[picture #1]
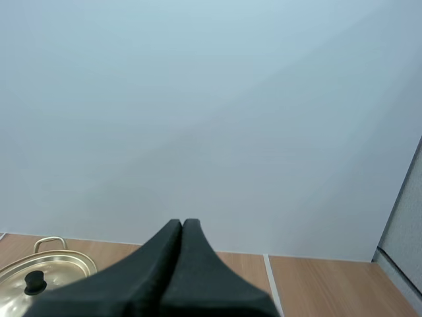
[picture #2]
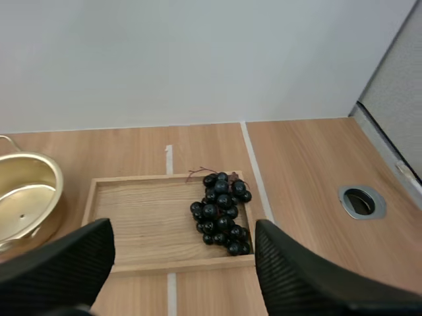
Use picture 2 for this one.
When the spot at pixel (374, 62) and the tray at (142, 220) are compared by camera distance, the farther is the spot at pixel (374, 62).
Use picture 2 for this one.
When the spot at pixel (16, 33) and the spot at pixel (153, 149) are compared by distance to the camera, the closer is the spot at pixel (16, 33).
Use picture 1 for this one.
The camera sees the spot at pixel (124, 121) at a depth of 0.496 meters.
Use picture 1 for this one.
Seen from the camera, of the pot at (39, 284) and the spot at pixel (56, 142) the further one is the spot at pixel (56, 142).
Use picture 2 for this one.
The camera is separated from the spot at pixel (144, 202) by 0.431 meters.
